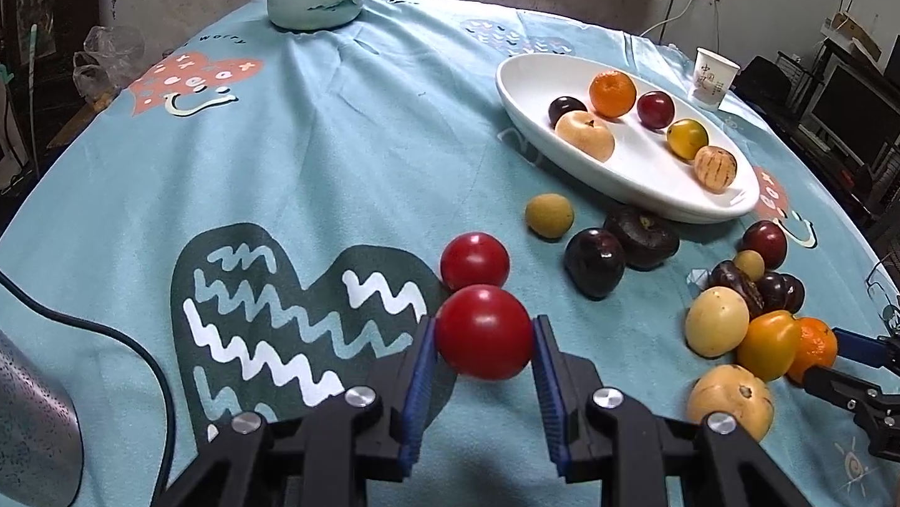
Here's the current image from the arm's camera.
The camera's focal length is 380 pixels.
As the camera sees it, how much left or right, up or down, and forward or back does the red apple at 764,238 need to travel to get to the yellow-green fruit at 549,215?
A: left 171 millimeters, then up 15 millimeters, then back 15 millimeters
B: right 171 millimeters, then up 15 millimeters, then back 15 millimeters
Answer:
A
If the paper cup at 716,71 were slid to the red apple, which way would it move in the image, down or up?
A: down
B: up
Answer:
A
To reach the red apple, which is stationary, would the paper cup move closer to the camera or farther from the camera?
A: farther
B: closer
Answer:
B
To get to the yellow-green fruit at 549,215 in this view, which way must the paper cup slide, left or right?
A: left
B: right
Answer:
A
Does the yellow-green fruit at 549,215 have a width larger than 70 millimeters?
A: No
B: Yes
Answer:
A
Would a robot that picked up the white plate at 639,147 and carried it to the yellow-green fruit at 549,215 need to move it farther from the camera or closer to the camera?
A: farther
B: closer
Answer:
B
